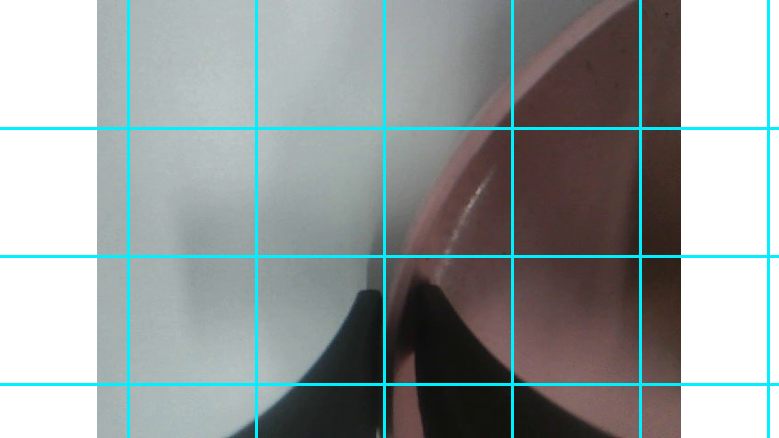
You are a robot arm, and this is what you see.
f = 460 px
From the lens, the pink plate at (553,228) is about five inches away.
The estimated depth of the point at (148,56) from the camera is four inches.
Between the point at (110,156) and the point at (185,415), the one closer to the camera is the point at (110,156).
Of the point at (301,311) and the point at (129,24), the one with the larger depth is the point at (301,311).
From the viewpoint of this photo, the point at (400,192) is five inches away.
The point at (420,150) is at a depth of four inches.
